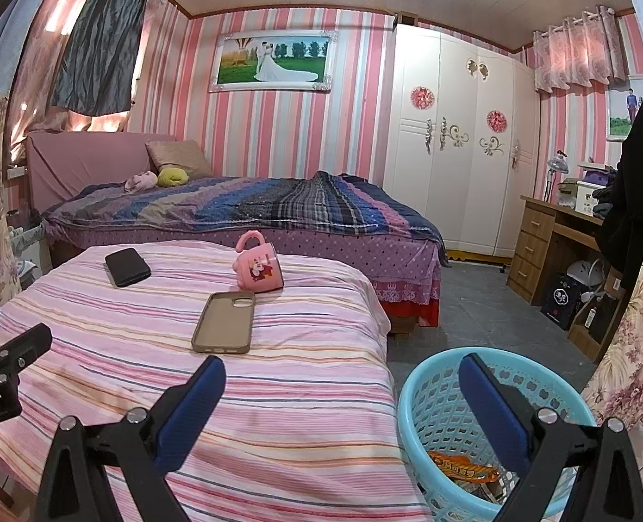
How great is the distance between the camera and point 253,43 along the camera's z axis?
2384 mm

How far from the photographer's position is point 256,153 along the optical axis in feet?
9.285

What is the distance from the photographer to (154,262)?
20.99 inches

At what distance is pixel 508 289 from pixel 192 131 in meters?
3.467

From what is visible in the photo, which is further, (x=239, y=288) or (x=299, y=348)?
(x=239, y=288)

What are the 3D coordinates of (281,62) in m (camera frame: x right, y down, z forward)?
(-0.455, -2.101, 2.468)

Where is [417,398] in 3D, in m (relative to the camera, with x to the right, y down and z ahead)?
(0.108, 0.157, 0.287)

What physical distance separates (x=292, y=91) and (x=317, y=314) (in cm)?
288.1

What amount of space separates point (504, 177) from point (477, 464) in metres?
2.629

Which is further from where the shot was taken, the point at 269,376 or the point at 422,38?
the point at 422,38

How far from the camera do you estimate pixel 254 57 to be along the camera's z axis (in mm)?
2442

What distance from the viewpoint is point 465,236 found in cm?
240.3

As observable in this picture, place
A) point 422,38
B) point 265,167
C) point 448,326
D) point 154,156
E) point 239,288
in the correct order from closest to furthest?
point 239,288 < point 448,326 < point 422,38 < point 154,156 < point 265,167

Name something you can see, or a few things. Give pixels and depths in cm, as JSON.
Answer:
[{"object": "orange snack wrapper", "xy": [463, 467], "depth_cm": 31.1}, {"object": "light blue plastic basket", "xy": [437, 413], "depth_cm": 33.7}, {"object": "wooden desk", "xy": [553, 251], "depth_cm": 146.5}, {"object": "wardrobe", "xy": [460, 153], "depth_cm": 216.8}]

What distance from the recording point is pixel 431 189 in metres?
2.286

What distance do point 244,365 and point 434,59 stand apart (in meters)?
2.707

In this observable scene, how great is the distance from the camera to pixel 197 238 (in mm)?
1044

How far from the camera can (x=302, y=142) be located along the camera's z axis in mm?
2780
